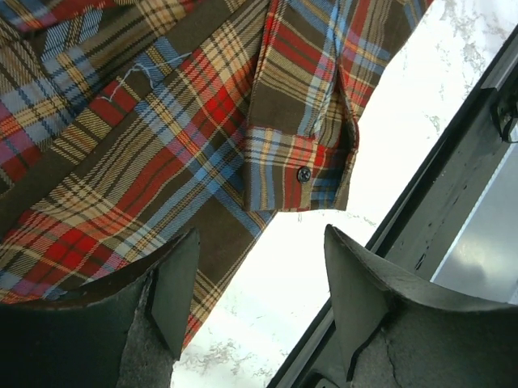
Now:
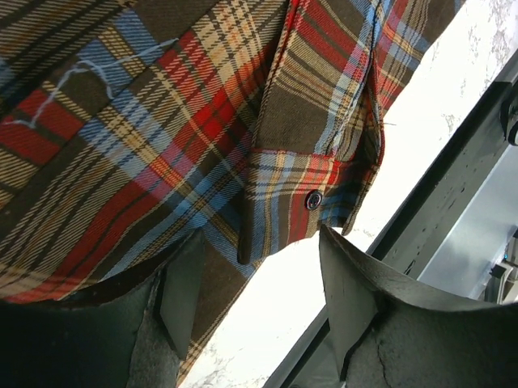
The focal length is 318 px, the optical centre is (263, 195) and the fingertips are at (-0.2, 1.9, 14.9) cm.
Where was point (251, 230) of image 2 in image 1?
[250, 185]
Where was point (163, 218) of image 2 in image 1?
[188, 180]
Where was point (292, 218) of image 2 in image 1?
[286, 187]
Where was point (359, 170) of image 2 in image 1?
[344, 157]
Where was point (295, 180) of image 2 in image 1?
[284, 154]
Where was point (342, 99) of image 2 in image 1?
[316, 95]
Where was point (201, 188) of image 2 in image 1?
[213, 160]
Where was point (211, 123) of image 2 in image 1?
[217, 111]
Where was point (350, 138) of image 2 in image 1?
[332, 128]
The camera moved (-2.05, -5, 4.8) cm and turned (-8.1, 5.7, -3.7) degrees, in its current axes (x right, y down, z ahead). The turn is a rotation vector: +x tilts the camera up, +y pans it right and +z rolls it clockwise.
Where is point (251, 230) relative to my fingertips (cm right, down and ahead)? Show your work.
In image 1: (250, 185)
Lens distortion: small
Without the rotation = (250, 185) rotated by (8.1, -5.7, 3.7) degrees = (220, 137)
Disparity in y = 137 - 230 = -93 px
Pixels from centre = 137 - 195 = -58 px
Depth = (focal length × move down - pixels from centre × move ahead) / disparity = (318 × (-5) - (-58) × 4.8) / (-93) = (-1590 - (-278.4)) / (-93) = -1311.6 / (-93) = 14.1 cm
Right of the camera = (x - centre x) × depth / focal length = (251 - 263) × 14.1 / 318 = -0.5 cm
Down from the camera = (y - centre y) × depth / focal length = (230 - 195) × 14.1 / 318 = 1.6 cm
Offset = (right, down, depth) - fingertips = (-0.5, 1.6, 14.1) - (-0.2, 1.9, 14.9) = (-0.3, -0.3, -0.8) cm
Is that point where the fingertips would close? yes
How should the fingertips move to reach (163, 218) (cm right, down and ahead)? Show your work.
In image 1: (188, 180)
Lens distortion: small
Without the rotation = (188, 180) rotated by (8.1, -5.7, 3.7) degrees = (155, 127)
Disparity in y = 127 - 218 = -91 px
Pixels from centre = 127 - 195 = -68 px
Depth = (focal length × move down - pixels from centre × move ahead) / disparity = (318 × (-5) - (-68) × 4.8) / (-91) = (-1590 - (-326.4)) / (-91) = -1263.6 / (-91) = 13.9 cm
Right of the camera = (x - centre x) × depth / focal length = (163 - 263) × 13.9 / 318 = -4.4 cm
Down from the camera = (y - centre y) × depth / focal length = (218 - 195) × 13.9 / 318 = 1.0 cm
Offset = (right, down, depth) - fingertips = (-4.4, 1.0, 13.9) - (-0.2, 1.9, 14.9) = (-4.2, -0.9, -1.0) cm
Is that point where the fingertips would close? maybe
